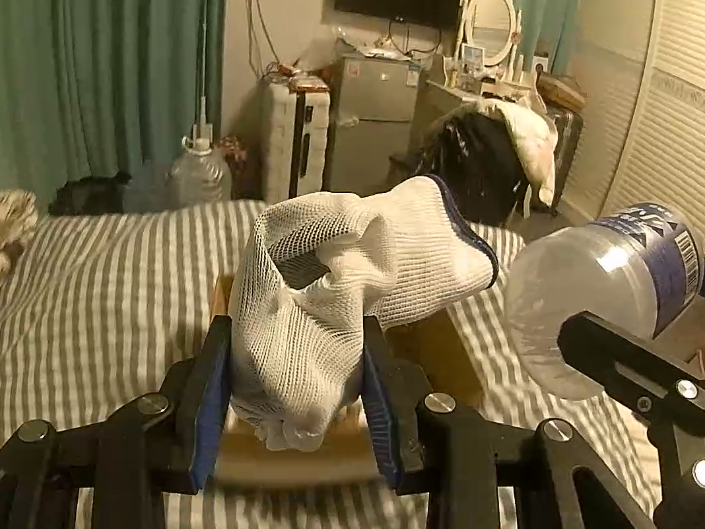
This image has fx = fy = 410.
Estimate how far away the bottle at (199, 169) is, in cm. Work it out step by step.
True size: about 25.2 cm
Edges: (170, 174), (228, 165)
Apparent size = sqrt((228 - 170)^2 + (174 - 165)^2) = 59 px
Distance from the camera = focal length * true size / apparent size = 410 * 25.2 / 59 = 175.1 cm
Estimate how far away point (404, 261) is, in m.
0.13
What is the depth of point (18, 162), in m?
1.43
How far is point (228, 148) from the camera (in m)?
1.96
